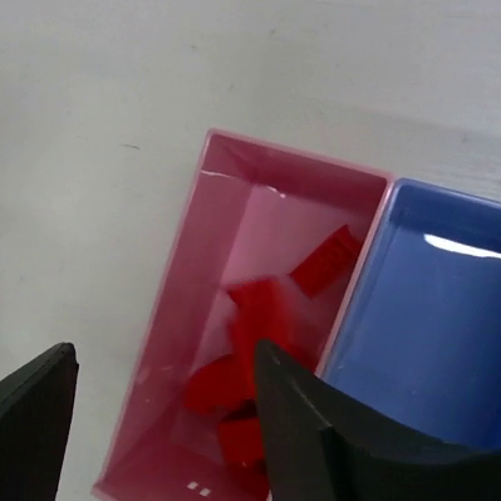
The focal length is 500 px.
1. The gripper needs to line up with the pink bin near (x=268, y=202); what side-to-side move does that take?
Right 5.0 centimeters.
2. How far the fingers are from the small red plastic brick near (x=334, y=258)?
12.0 centimeters.
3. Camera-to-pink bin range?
25.7 centimeters.
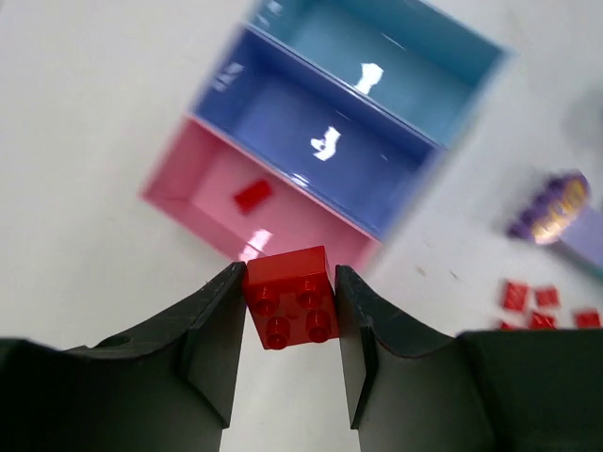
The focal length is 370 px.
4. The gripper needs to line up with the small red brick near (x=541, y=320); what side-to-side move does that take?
Right 20.2 centimeters.
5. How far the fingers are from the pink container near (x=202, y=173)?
21.1 centimeters.
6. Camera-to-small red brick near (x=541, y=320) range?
30.2 centimeters.
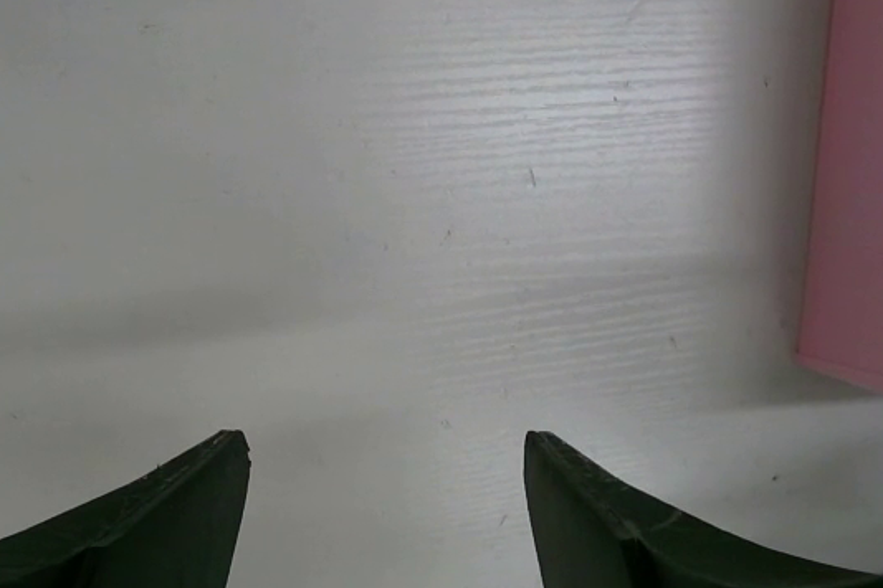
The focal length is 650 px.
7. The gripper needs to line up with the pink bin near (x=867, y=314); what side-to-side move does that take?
Right 15.6 centimeters.
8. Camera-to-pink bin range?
20.8 centimeters.
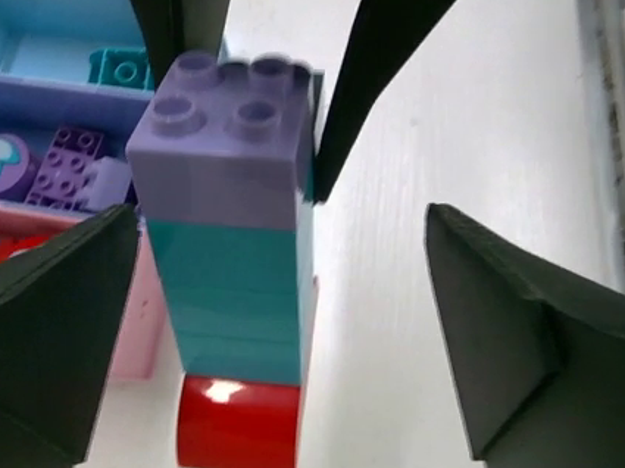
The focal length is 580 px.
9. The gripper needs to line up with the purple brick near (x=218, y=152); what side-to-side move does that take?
Left 0.9 centimeters.
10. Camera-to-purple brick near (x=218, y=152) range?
10.4 centimeters.
